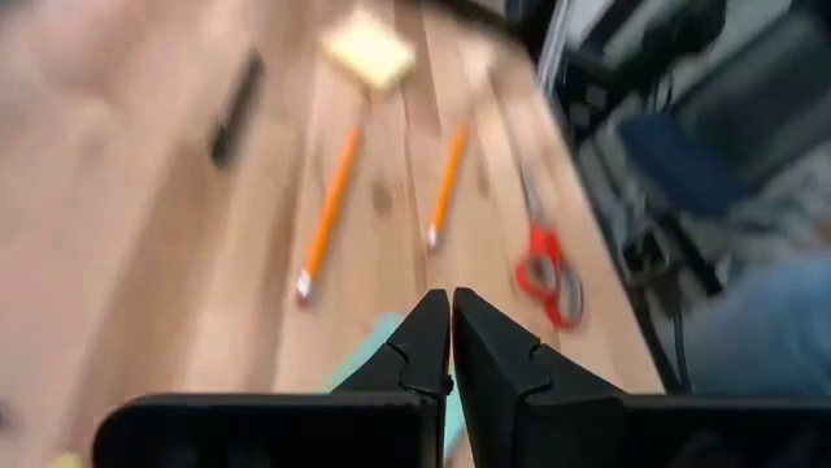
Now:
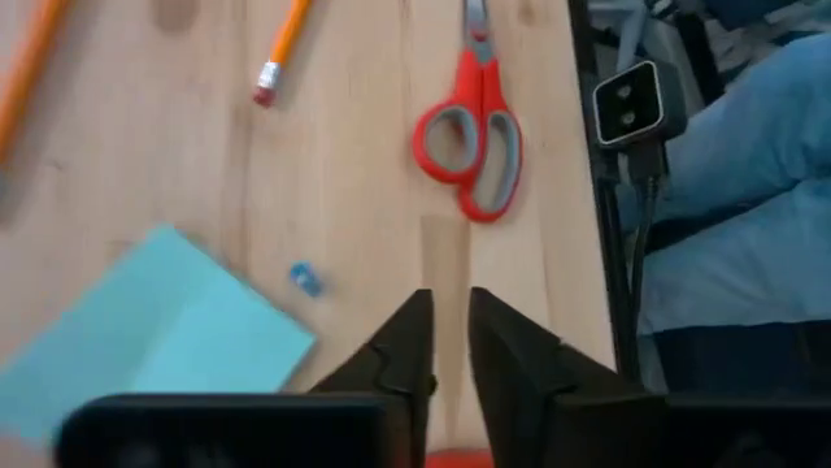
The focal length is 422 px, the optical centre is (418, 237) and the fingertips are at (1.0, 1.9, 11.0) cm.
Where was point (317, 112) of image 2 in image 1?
[459, 259]
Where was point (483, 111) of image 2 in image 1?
[553, 259]
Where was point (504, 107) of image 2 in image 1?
[564, 260]
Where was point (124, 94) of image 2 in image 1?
[363, 247]
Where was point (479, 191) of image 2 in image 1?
[560, 308]
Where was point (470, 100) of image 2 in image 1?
[545, 253]
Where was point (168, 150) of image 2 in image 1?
[385, 277]
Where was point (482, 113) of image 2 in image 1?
[553, 261]
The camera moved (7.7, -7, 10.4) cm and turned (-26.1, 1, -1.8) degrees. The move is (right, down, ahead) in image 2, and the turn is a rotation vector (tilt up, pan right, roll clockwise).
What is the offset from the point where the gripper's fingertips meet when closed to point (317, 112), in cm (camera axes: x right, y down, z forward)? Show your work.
Match in image 1: (459, 259)
Lens distortion: small
Without the rotation = (459, 259) rotated by (26.1, -1, 1.8) degrees = (457, 58)
Parallax in x = 457 - 317 = 140 px
Pixels from centre = 457 - 418 = 39 px
Depth = (focal length * move right - pixels from centre * move ahead) / parallax = (422 * 7.7 - 39 * 10.4) / 140 = (3249.4 - 405.6) / 140 = 2843.8 / 140 = 20.3 cm
Right of the camera = (x - centre x) * depth / focal length = (317 - 418) * 20.3 / 422 = -4.9 cm
Down from the camera = (y - centre y) * depth / focal length = (112 - 237) * 20.3 / 422 = -6.0 cm
Offset = (right, down, depth) - fingertips = (-4.9, -6.0, 20.3) - (1.0, 1.9, 11.0) = (-5.9, -7.9, 9.3) cm
Between the fingers? no
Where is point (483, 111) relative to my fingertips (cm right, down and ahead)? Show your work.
Match in image 1: (553, 259)
Lens distortion: small
Without the rotation = (553, 259) rotated by (26.1, -1, 1.8) degrees = (558, 62)
Parallax in x = 558 - 483 = 75 px
Pixels from centre = 558 - 418 = 140 px
Depth = (focal length * move right - pixels from centre * move ahead) / parallax = (422 * 7.7 - 140 * 10.4) / 75 = (3249.4 - 1456) / 75 = 1793.4 / 75 = 23.9 cm
Right of the camera = (x - centre x) * depth / focal length = (483 - 418) * 23.9 / 422 = 3.7 cm
Down from the camera = (y - centre y) * depth / focal length = (111 - 237) * 23.9 / 422 = -7.1 cm
Offset = (right, down, depth) - fingertips = (3.7, -7.1, 23.9) - (1.0, 1.9, 11.0) = (2.7, -9.0, 12.9) cm
Between the fingers? no
